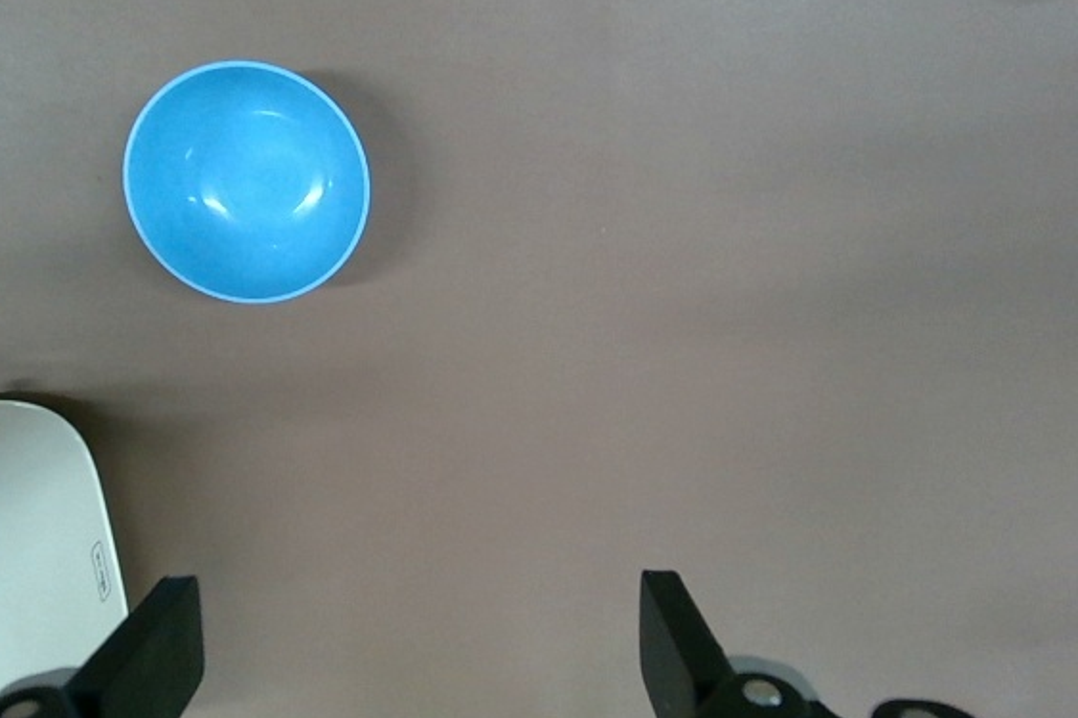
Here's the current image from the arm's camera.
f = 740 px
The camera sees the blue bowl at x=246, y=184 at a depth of 455 mm.
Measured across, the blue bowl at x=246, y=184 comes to 133 mm.
